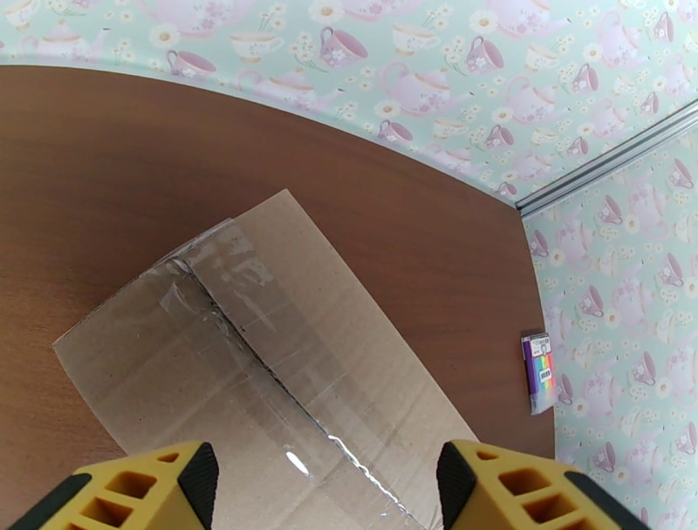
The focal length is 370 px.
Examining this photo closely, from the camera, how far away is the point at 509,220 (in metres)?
0.663

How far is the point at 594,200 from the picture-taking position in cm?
60.7

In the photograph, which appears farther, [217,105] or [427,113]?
[427,113]

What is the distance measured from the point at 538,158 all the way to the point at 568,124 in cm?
11.0

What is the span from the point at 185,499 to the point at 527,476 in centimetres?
7.9

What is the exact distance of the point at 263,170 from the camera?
383mm

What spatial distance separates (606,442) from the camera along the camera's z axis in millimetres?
495

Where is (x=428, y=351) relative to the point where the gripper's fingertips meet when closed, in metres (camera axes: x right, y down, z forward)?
(0.116, 0.045, 0.337)

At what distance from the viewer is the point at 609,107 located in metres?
0.433

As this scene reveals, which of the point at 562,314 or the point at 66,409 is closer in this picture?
the point at 66,409

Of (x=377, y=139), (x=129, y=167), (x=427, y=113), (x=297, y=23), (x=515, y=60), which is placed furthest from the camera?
(x=377, y=139)

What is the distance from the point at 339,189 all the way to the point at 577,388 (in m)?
0.615

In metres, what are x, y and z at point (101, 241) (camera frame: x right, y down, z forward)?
(-0.197, -0.029, 0.269)

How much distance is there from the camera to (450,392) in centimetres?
42.7

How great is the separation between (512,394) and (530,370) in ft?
0.216

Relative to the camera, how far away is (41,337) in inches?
8.54

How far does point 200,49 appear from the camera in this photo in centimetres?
35.6

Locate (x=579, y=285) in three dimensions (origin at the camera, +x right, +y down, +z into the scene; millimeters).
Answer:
(516, 22, 626)

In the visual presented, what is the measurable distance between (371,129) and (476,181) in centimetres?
27.4

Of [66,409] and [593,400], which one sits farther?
[593,400]

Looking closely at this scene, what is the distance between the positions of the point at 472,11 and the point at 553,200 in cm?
51.2

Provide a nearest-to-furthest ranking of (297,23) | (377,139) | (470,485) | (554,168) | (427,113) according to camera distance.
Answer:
(470,485)
(297,23)
(427,113)
(377,139)
(554,168)

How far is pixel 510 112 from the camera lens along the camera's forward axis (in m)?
0.487

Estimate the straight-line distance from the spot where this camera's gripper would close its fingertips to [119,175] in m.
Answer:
0.319

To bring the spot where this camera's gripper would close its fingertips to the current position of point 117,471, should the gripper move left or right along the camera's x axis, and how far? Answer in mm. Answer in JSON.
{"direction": "left", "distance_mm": 53}

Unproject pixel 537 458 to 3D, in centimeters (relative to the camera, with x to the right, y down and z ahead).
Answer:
(5.1, 4.6, 7.1)

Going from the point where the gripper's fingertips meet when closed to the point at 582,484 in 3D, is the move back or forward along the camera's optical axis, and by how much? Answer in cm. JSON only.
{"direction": "back", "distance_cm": 3.4}
